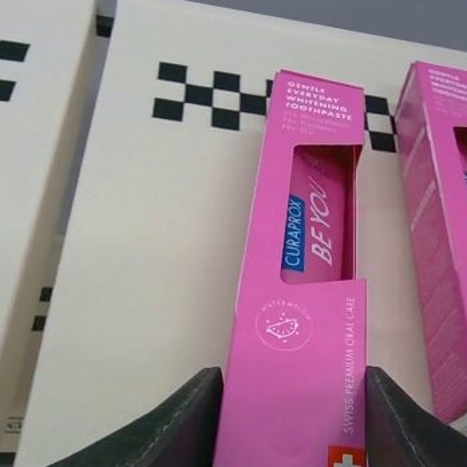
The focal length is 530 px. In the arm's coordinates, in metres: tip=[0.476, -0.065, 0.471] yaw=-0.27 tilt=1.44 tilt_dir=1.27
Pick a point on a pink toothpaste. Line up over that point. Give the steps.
Pink toothpaste: pixel (319, 175)
Where the gripper would land: (291, 378)
Error right in the image: about 0.008 m
Error up in the image: about 0.079 m
Image right, in the arm's axes = (cos(yaw), sin(yaw)) = (cos(-0.27), sin(-0.27)) = (0.964, -0.267)
Image up, in the arm's axes = (-sin(yaw), cos(yaw)) = (0.267, 0.964)
Move = error right * image right + error up * image up = 0.008 * (0.964, -0.267) + 0.079 * (0.267, 0.964) = (0.029, 0.074) m
Target = tip + move = (0.476, -0.065) + (0.029, 0.074) = (0.505, 0.009) m
Length of the move = sqrt(0.029^2 + 0.074^2) = 0.079 m
Lined up before the move (within 0.02 m)? 0.079 >= 0.02, so no
